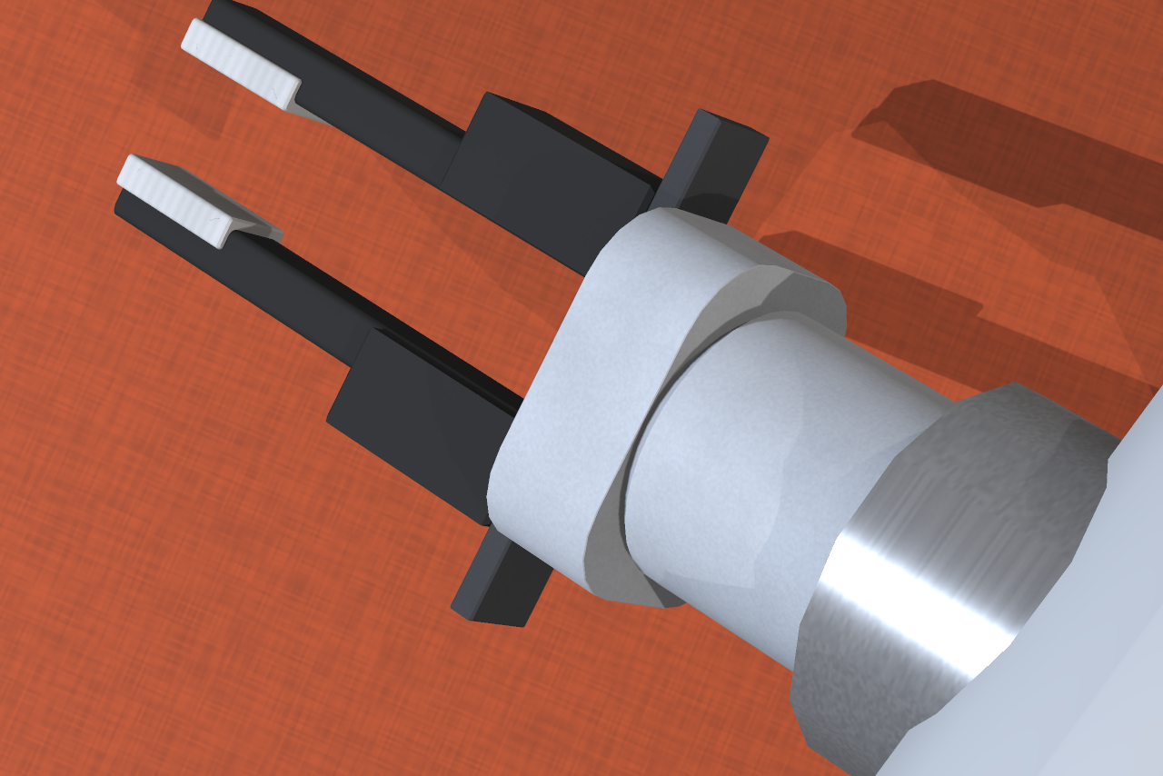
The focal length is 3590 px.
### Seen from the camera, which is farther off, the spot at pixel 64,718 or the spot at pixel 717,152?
the spot at pixel 64,718

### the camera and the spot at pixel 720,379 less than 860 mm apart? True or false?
true

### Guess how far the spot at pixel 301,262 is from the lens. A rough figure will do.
735 mm

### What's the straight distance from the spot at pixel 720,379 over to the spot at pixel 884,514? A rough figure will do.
49 mm

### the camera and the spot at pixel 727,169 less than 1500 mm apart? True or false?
true

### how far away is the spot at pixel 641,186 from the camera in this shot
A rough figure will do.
678 mm

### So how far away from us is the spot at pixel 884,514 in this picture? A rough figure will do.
612 mm

